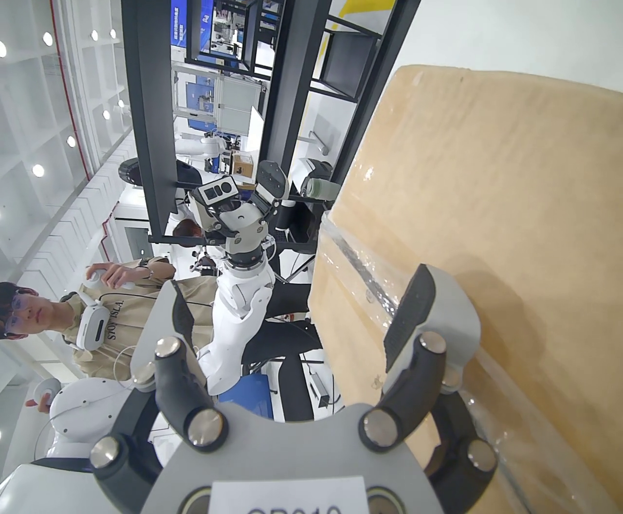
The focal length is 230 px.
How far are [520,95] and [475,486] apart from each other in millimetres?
132

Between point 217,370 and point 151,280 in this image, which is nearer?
point 217,370

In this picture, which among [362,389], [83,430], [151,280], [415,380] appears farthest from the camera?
[151,280]

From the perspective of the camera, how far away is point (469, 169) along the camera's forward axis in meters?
0.101

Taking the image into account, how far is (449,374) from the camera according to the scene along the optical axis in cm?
7.5

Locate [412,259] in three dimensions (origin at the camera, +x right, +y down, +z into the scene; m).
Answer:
(0.061, 0.001, 0.129)

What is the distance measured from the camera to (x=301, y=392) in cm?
105.2

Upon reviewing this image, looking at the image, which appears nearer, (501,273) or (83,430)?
(501,273)

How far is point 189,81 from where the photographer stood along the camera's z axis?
288.0 centimetres

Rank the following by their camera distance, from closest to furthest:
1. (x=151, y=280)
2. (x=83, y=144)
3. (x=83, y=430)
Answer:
(x=83, y=430), (x=151, y=280), (x=83, y=144)

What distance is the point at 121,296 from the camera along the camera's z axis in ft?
2.744

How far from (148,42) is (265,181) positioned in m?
0.416

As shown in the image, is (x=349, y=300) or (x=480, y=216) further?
(x=349, y=300)

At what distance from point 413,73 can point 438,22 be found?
301 millimetres

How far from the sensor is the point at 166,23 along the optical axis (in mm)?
502

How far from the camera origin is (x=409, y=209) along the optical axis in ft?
0.438

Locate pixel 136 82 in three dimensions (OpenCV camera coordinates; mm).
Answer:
(-307, -331, 414)

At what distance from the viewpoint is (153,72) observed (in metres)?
0.469

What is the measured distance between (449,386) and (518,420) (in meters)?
0.034

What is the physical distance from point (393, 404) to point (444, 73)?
0.509ft

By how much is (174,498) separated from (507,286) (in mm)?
118

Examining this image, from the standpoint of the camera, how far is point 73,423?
37.9 cm

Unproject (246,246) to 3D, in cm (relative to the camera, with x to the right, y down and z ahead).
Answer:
(-8.2, -1.6, 35.2)
